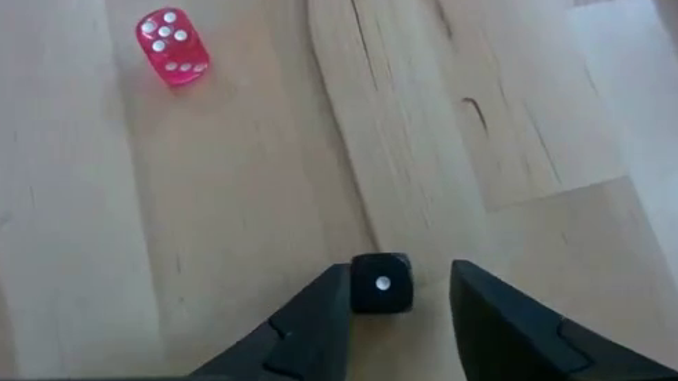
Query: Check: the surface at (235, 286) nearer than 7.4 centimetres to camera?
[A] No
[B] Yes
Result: A
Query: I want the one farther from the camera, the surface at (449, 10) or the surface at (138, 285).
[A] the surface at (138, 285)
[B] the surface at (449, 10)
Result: B
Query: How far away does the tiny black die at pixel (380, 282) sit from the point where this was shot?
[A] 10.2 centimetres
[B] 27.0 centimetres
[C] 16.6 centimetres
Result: A
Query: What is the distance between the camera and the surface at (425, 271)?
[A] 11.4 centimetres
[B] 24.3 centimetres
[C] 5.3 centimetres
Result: A
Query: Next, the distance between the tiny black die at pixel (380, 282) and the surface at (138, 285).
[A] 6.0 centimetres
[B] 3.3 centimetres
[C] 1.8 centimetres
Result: A
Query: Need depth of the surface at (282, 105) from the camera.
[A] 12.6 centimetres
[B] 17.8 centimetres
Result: A
